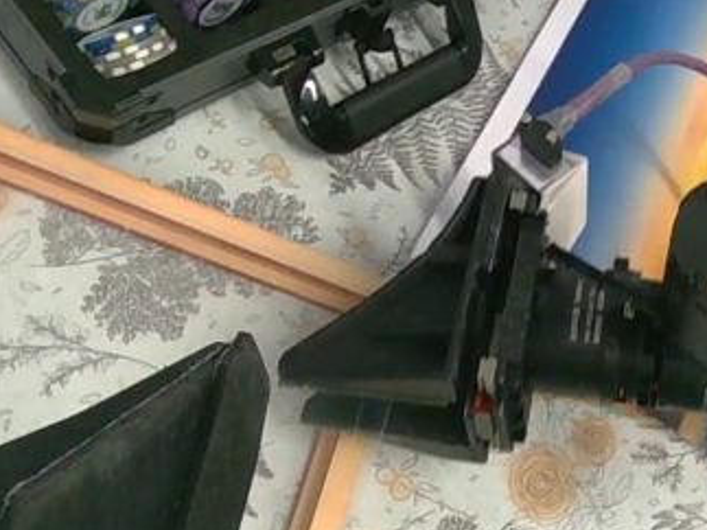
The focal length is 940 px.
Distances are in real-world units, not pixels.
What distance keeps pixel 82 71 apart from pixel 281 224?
0.121 m

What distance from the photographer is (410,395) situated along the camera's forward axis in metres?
0.379

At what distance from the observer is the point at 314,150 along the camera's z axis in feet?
1.749

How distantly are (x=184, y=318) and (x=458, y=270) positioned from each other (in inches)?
5.89

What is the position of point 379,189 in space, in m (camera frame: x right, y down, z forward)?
(0.016, -0.042, 0.536)

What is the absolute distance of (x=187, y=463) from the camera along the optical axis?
4.87 inches

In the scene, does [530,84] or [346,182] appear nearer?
[346,182]

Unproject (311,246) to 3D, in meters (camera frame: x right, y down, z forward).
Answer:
(-0.020, -0.010, 0.511)

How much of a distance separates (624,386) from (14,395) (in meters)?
0.264

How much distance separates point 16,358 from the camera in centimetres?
45.2

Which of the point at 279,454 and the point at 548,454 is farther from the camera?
the point at 548,454

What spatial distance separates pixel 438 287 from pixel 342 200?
5.56 inches

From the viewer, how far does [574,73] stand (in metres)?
0.604

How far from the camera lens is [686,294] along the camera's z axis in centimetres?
31.7

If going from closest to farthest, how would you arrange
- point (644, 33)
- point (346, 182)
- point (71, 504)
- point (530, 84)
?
1. point (71, 504)
2. point (346, 182)
3. point (530, 84)
4. point (644, 33)

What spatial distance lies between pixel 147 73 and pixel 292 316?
0.445ft

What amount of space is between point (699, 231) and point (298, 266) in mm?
227

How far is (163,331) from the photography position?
0.473m

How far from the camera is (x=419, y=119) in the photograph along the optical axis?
1.840 feet

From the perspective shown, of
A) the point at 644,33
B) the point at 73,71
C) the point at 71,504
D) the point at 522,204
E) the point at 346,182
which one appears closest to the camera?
the point at 71,504

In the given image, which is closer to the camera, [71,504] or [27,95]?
[71,504]

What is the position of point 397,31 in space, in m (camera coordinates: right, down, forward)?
(0.027, -0.138, 0.560)

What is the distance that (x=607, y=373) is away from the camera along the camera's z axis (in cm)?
38.3
